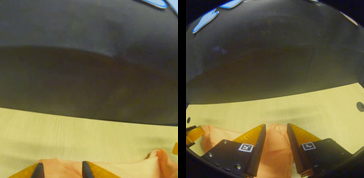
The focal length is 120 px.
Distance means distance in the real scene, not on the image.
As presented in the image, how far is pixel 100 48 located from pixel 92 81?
75 mm

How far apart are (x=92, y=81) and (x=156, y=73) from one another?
14.5cm

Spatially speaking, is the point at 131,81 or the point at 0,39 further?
the point at 131,81

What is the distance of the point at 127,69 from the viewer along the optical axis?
8.94 inches

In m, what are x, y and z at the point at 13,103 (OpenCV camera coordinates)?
(-0.174, 0.033, 0.242)

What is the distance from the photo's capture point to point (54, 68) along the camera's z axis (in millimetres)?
211

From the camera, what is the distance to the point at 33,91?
23.2cm

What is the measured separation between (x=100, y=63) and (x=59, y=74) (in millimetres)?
77

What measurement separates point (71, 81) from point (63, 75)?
2.1 cm

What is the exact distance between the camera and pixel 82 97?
256 mm

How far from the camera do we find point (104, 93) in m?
0.254

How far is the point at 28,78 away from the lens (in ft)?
0.703

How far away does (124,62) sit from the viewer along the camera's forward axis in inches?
8.58

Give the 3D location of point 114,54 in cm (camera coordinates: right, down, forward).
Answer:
(4.7, -7.0, 20.8)

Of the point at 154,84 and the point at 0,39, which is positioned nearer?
the point at 0,39

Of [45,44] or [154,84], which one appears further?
[154,84]

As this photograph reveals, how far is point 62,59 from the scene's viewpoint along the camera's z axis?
0.667ft

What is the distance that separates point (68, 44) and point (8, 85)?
0.154 metres

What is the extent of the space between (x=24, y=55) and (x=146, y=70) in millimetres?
233

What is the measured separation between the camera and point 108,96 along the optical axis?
0.261m

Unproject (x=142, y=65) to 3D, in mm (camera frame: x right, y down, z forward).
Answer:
(109, -56, 225)
